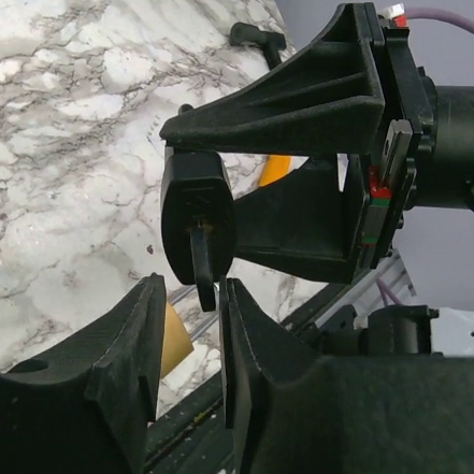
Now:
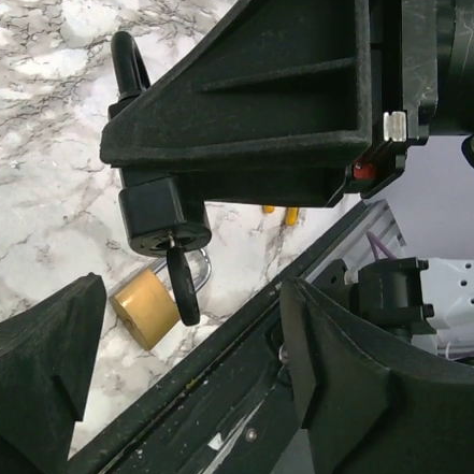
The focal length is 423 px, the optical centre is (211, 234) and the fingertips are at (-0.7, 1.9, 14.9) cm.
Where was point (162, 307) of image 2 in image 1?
[176, 338]
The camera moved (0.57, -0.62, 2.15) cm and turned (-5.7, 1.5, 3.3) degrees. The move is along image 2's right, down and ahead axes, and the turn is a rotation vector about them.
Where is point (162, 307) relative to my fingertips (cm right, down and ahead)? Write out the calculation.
Match in image 1: (176, 338)
Lens distortion: small, but the shift is too small to rely on once the turn is undone
Depth by eye ≈ 36.6 cm
Right of the camera = (x − centre x) × depth ÷ focal length = (162 − 211) × 36.6 ÷ 423 = -4.2 cm
Down from the camera = (y − centre y) × depth ÷ focal length = (307 − 234) × 36.6 ÷ 423 = 6.3 cm
From the fingertips = (right, down, depth) − fingertips = (-4.2, 6.3, 36.6) − (-0.7, 1.9, 14.9) = (-3.5, 4.4, 21.7) cm
If I closed now, would that point be between the fingertips? no
